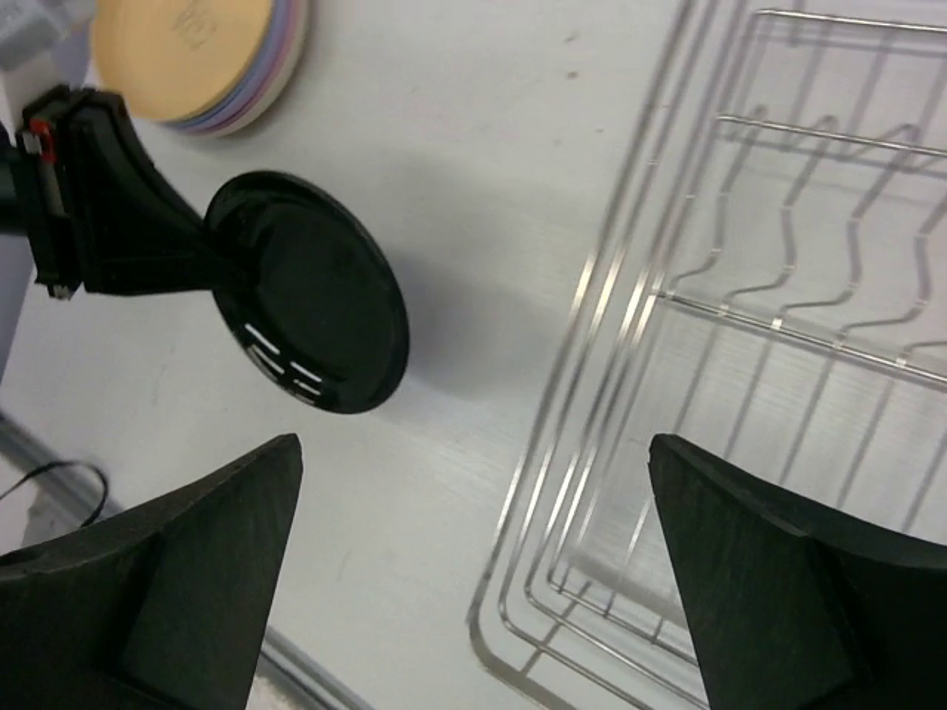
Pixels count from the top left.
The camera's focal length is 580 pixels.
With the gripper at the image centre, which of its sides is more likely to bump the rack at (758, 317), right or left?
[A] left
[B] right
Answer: B
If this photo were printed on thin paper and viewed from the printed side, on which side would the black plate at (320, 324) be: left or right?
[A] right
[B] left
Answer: B
